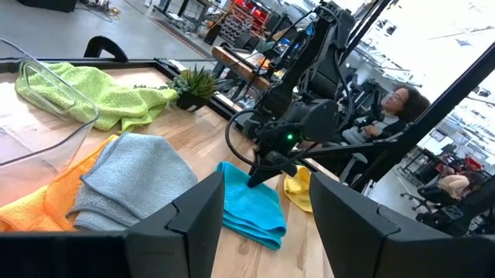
Move the jaws to point at the teal towel at (253,215): how far each way, in cm? 0.4 centimeters left, 22.5 centimeters down
Give the end-effector-frame move to the orange towel at (33,213), all three parts. Give it in cm. 22.6 centimeters left, 9.8 centimeters down, 11.2 centimeters forward
If I'm looking through this camera, how far away is the teal towel at (253,215), in cm? about 45.3 centimeters
